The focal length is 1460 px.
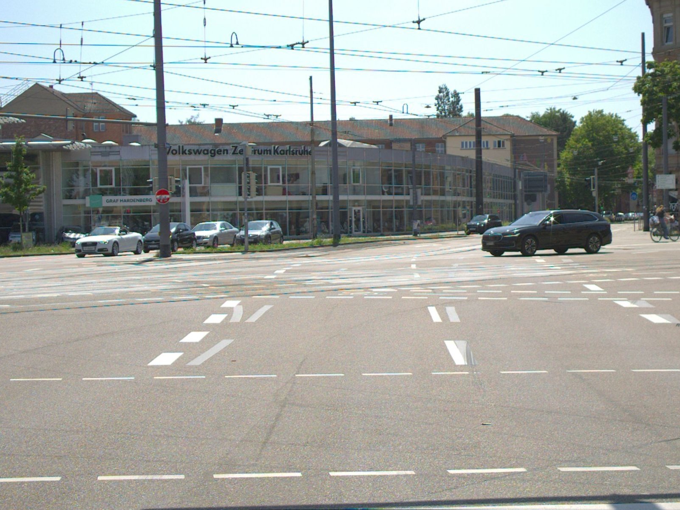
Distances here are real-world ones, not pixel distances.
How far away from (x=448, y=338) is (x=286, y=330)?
2600 mm

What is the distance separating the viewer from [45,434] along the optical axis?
10.6m

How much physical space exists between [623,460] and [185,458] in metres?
2.84

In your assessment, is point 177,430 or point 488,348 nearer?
point 177,430

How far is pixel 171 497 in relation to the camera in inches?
323

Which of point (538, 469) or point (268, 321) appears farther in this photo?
point (268, 321)

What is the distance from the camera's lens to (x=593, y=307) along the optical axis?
24.4 m

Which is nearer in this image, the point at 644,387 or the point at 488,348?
the point at 644,387

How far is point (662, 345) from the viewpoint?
18.2m

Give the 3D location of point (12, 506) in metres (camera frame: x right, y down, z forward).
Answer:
(-1.77, 1.35, 7.90)

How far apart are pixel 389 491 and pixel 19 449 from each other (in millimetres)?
2915

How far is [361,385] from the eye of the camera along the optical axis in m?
13.9

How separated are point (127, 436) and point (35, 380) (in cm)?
421

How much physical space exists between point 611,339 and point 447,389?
5.87 m

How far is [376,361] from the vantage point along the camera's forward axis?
16199mm

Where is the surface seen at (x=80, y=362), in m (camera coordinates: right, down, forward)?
(-2.87, 1.19, 16.19)

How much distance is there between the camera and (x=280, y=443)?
10.1m

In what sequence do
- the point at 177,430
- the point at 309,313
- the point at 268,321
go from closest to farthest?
the point at 177,430 < the point at 268,321 < the point at 309,313

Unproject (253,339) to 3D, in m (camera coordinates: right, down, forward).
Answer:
(-1.13, 1.10, 18.99)

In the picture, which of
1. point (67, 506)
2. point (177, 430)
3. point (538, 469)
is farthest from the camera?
point (177, 430)

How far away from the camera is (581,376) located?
48.1 feet

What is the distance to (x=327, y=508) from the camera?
7918mm

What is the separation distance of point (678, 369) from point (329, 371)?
12.2ft
